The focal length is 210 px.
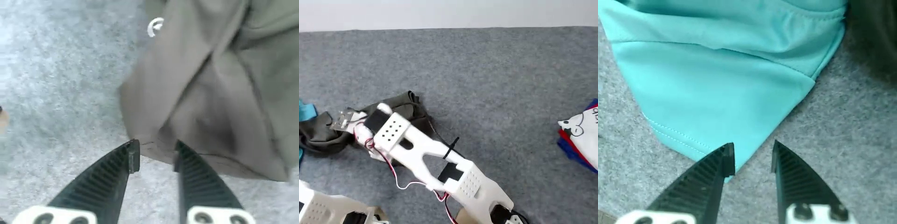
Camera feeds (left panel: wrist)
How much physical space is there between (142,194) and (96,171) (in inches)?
4.72

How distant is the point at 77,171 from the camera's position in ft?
0.64

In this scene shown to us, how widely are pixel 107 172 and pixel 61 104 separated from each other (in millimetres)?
90

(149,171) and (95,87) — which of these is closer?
(95,87)

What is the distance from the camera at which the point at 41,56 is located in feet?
0.51

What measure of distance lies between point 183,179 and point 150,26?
0.11m

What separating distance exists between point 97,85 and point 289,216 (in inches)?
9.25

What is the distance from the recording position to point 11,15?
145 millimetres

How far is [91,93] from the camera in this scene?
168 mm

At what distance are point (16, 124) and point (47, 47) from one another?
6.7 cm

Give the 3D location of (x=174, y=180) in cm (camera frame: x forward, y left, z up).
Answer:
(20.3, -1.9, -6.6)

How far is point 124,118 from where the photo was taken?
177 mm

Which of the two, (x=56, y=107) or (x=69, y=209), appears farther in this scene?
(x=56, y=107)

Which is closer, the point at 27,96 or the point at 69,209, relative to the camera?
the point at 69,209

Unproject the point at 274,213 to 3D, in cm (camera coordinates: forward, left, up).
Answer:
(21.9, -12.6, -10.6)

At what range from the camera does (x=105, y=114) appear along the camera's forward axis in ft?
0.58

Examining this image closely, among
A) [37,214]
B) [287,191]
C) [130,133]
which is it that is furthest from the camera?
[287,191]

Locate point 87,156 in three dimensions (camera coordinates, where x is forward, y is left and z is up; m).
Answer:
(0.189, 0.059, -0.040)

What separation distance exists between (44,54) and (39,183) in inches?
4.49

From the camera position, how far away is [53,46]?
15.3cm

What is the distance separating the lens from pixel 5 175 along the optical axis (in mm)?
180

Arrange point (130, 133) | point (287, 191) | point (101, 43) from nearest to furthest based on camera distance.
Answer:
point (101, 43), point (130, 133), point (287, 191)

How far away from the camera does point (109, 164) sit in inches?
4.31
